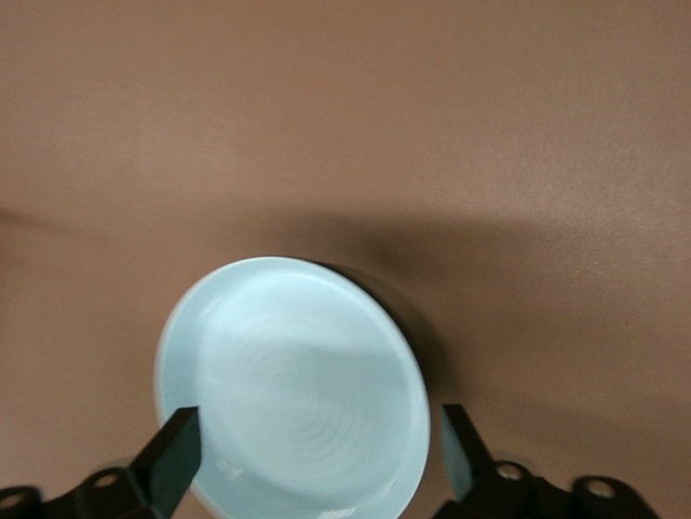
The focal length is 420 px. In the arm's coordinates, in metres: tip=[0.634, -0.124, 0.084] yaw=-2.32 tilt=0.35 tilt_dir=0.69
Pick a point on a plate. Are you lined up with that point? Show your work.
Plate: at (300, 375)
Spot straight below the gripper: (379, 352)
Offset right in the picture ≈ -0.053 m
Offset up in the picture ≈ -0.021 m
Picture right, in the arm's axes = (cos(yaw), sin(yaw)) = (cos(-2.32), sin(-2.32)) = (-0.681, -0.732)
Picture up, in the arm's axes = (-sin(yaw), cos(yaw)) = (0.732, -0.681)
Move = offset right × picture right + offset up × picture up = -0.053 × (-0.681, -0.732) + (-0.021) × (0.732, -0.681) = (0.021, 0.053) m
Goal = tip + move = (0.634, -0.124) + (0.021, 0.053) = (0.655, -0.071) m
Distance to move = √(0.021² + 0.053²) = 0.057 m
Lined up (within 0.02 m)? 0.057 ≥ 0.02, so no
